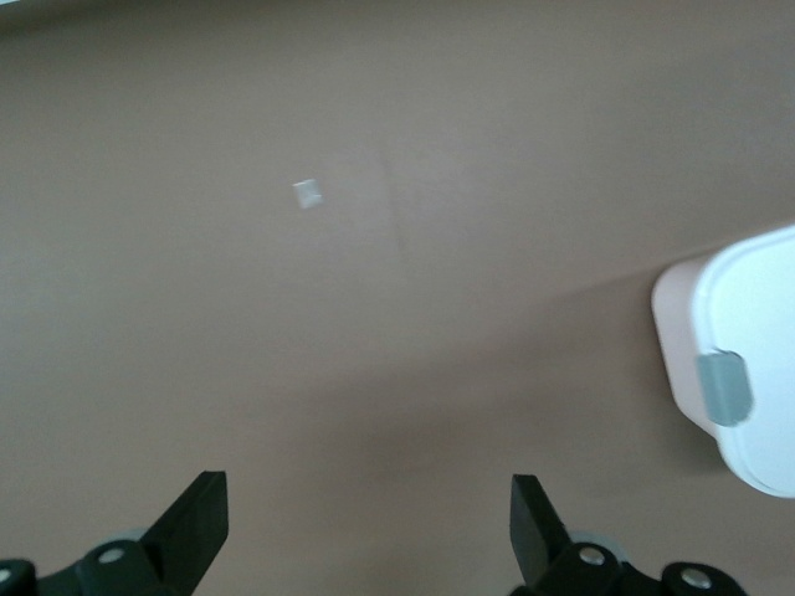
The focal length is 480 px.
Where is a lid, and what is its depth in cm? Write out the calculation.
Pixel: (743, 298)
Edges: (743, 241), (743, 478)
Span in pixels = 478 − 241 = 237 px
Physical span ≈ 21.8 cm
Distance from the camera = focal length × physical span ÷ span in pixels = 480 × 21.8 ÷ 237 = 44.2 cm
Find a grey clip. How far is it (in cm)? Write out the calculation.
Pixel: (722, 371)
Edges: (718, 352), (735, 425)
Span in pixels = √((735 − 718)² + (425 − 352)²) = 75 px
Physical span ≈ 6.7 cm
Distance from the camera = focal length × physical span ÷ span in pixels = 480 × 6.7 ÷ 75 = 42.9 cm
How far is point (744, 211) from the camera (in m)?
0.547
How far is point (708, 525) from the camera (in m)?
0.593
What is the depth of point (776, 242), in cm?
40.3
